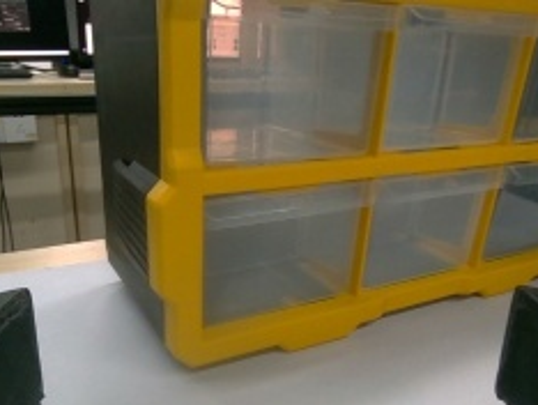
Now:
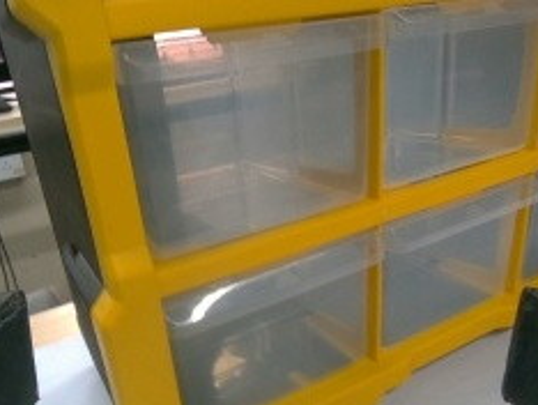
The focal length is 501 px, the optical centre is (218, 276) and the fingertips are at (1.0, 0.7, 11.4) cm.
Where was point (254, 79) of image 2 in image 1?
[293, 43]
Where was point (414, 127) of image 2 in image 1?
[413, 120]
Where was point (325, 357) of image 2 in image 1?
[313, 290]
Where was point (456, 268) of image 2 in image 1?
[429, 244]
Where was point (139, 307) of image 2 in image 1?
[187, 195]
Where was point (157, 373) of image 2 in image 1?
[190, 255]
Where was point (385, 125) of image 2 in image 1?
[389, 99]
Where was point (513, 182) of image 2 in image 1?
[486, 169]
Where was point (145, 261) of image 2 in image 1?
[198, 160]
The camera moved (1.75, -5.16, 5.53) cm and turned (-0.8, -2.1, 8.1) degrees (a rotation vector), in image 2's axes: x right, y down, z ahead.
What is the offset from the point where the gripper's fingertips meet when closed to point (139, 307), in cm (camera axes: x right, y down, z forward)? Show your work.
In image 1: (187, 195)
Lens distortion: small
Corrected for the turn = (187, 195) rotated by (0.8, 2.1, -8.1) degrees = (194, 192)
Disparity in y = 192 − 307 = -115 px
Pixels from centre = 192 − 276 = -84 px
Depth = (focal length × move down − pixels from centre × move ahead) / disparity = (501 × (-5.16) − (-84) × 5.53) / (-115) = (-2585.16 − (-464.52)) / (-115) = -2120.64 / (-115) = 18.4 cm
Right of the camera = (x − centre x) × depth / focal length = (139 − 218) × 18.4 / 501 = -2.9 cm
Down from the camera = (y − centre y) × depth / focal length = (307 − 276) × 18.4 / 501 = 1.1 cm
From the fingertips = (right, down, depth) − fingertips = (-2.9, 1.1, 18.4) − (1.0, 0.7, 11.4) = (-3.9, 0.4, 7.0) cm
Would closing now pinch that exact spot? no
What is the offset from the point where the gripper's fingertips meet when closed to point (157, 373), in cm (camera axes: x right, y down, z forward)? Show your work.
In image 1: (190, 255)
Lens distortion: small
Corrected for the turn = (190, 255) rotated by (0.8, 2.1, -8.1) degrees = (205, 251)
Disparity in y = 251 − 373 = -122 px
Pixels from centre = 251 − 276 = -25 px
Depth = (focal length × move down − pixels from centre × move ahead) / disparity = (501 × (-5.16) − (-25) × 5.53) / (-122) = (-2585.16 − (-138.25)) / (-122) = -2446.91 / (-122) = 20.1 cm
Right of the camera = (x − centre x) × depth / focal length = (157 − 218) × 20.1 / 501 = -2.4 cm
Down from the camera = (y − centre y) × depth / focal length = (373 − 276) × 20.1 / 501 = 3.9 cm
From the fingertips = (right, down, depth) − fingertips = (-2.4, 3.9, 20.1) − (1.0, 0.7, 11.4) = (-3.4, 3.2, 8.7) cm
Would closing now pinch that exact spot? no
